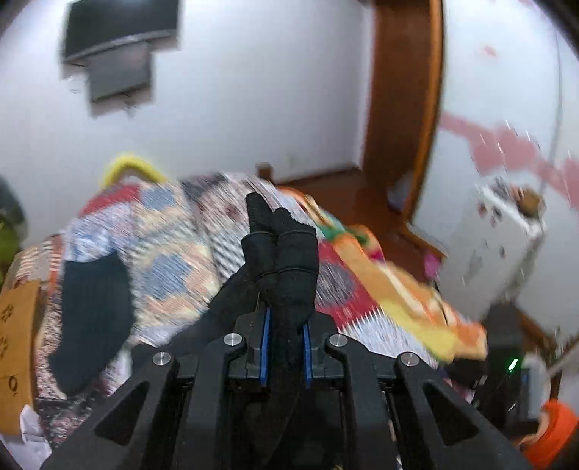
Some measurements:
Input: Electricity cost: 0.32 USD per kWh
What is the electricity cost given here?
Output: The electricity cost is 0.32 USD per kWh.
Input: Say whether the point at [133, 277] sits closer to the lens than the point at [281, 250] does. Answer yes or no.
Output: no
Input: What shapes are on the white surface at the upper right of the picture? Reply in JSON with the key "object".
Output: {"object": "pink hearts"}
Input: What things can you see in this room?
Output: I can see black gripper fingers, a bed with a patchwork cover, dark cloth, a brown door, pink hearts on a white surface, and a dark screen-like object on the wall.
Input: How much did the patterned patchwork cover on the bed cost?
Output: Can't tell from the photo.
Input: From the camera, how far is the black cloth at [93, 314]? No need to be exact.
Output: Looking through the camera, the black cloth at [93, 314] is about 325mm away.
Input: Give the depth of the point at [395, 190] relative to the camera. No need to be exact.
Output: Judging by eye, the point at [395, 190] is 1743mm from the camera.
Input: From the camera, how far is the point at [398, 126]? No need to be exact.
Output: The image puts the point at [398, 126] at a depth of 1780mm.
